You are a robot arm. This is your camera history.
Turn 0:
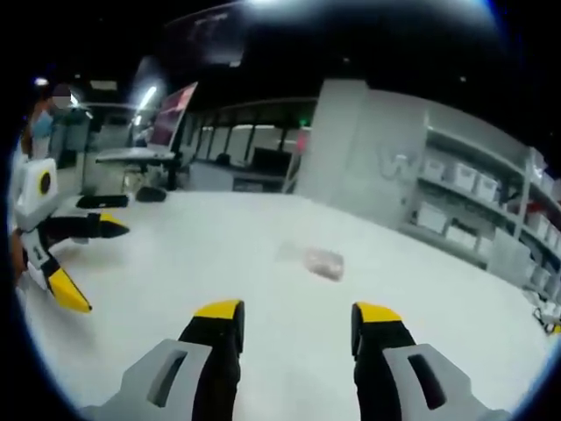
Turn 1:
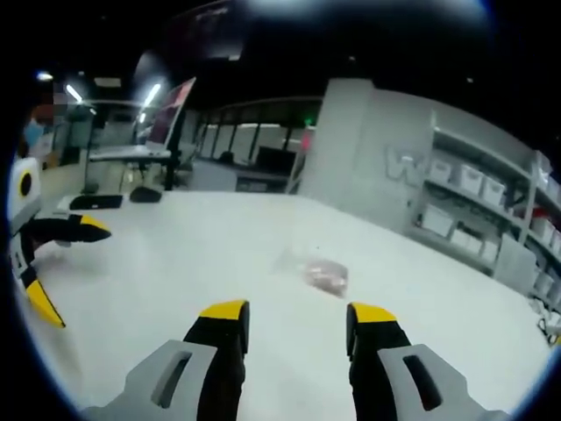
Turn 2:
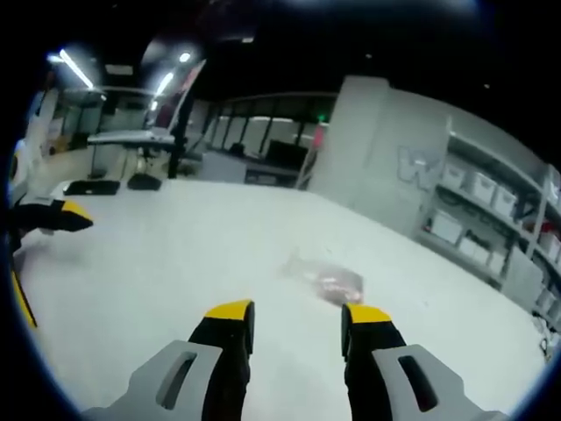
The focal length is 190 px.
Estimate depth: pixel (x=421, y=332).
18.4 cm
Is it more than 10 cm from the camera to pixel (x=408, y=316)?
yes
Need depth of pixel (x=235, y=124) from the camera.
445.1 cm
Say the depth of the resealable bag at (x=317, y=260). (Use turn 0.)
32.1 cm
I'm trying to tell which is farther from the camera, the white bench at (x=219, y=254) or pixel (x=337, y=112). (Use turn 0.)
pixel (x=337, y=112)
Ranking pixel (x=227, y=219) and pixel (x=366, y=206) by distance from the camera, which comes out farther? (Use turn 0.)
pixel (x=366, y=206)
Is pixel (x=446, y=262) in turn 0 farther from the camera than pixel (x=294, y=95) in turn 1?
no
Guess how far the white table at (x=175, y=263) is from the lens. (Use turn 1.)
22.4 cm
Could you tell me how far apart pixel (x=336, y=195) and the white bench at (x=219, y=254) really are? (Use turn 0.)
252.1 cm
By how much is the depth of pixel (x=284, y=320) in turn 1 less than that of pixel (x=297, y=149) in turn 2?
268.1 cm
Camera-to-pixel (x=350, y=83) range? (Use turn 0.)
229.7 cm
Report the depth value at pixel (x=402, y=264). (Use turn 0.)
43.8 cm
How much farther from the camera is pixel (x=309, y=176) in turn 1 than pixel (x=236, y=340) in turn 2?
272.1 cm
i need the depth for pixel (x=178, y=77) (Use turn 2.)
44.7 cm
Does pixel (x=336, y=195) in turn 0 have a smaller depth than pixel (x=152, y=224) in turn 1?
no
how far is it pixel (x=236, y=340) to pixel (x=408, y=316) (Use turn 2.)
28.1 cm
